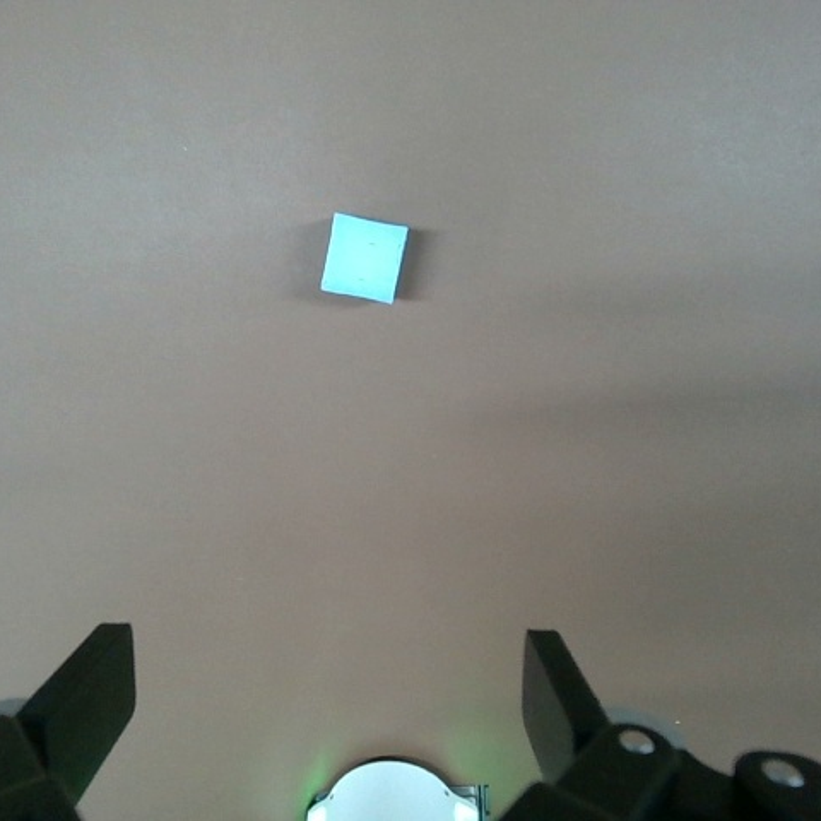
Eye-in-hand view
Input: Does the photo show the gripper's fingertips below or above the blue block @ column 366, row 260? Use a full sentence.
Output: The gripper's fingertips appear below the blue block @ column 366, row 260 in the photo.
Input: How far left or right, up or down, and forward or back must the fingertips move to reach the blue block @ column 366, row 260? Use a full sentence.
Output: The hand-frame displacement from the fingertips to the blue block @ column 366, row 260 is 6 mm right, 154 mm up and 373 mm forward.
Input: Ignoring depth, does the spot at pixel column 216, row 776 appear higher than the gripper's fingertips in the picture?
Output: No.
